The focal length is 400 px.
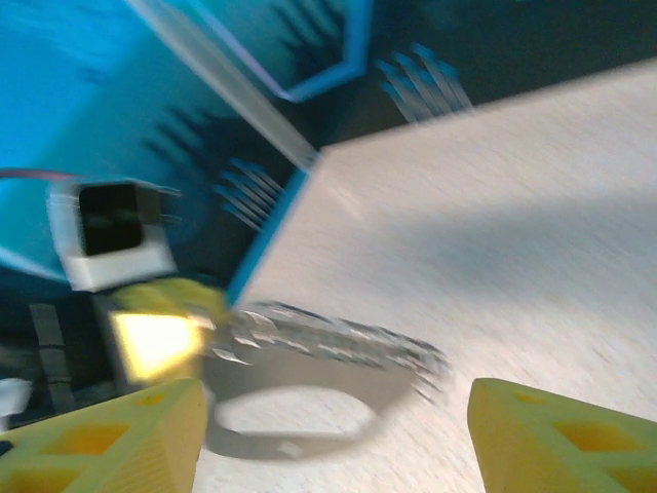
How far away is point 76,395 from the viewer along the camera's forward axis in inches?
8.43

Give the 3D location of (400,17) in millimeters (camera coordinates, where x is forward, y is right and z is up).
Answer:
(560, 100, 327)

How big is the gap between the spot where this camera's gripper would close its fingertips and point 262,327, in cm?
9.2

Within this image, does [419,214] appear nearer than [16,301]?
No

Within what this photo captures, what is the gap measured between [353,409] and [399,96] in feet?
1.662

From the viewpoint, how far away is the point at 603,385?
318 millimetres

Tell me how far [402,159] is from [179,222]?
45.1cm

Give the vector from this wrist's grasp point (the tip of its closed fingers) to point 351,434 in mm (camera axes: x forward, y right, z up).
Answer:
(353, 23, -171)

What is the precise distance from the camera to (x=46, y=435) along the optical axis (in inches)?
2.63

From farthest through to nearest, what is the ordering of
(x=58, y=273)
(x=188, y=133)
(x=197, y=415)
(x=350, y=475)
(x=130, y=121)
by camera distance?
(x=188, y=133) → (x=130, y=121) → (x=58, y=273) → (x=350, y=475) → (x=197, y=415)

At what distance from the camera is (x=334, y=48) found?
0.663 m

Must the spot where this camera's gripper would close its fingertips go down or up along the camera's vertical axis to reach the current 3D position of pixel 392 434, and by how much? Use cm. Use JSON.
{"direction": "down", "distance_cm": 15.7}

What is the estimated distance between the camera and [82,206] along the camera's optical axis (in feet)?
0.710

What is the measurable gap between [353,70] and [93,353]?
61.4 cm

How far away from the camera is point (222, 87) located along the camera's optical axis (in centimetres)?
83.4

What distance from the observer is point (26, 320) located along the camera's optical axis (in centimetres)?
25.5

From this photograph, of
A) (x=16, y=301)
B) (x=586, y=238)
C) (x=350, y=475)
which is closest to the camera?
(x=16, y=301)

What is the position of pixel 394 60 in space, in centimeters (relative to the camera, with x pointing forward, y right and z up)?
(62.7, 10.2, 29.9)

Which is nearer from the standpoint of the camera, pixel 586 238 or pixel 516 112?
pixel 586 238

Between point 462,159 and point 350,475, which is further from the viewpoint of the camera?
point 462,159

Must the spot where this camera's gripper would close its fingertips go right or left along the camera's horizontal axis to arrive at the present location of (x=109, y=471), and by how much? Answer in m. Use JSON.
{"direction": "left", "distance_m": 0.033}

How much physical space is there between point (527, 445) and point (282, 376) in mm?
132

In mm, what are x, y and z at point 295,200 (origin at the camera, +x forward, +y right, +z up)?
(871, -75, 108)

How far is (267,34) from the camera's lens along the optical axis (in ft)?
2.312

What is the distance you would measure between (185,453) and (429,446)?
0.355m

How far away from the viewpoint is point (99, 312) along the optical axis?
221 millimetres

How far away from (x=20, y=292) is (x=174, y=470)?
0.857 ft
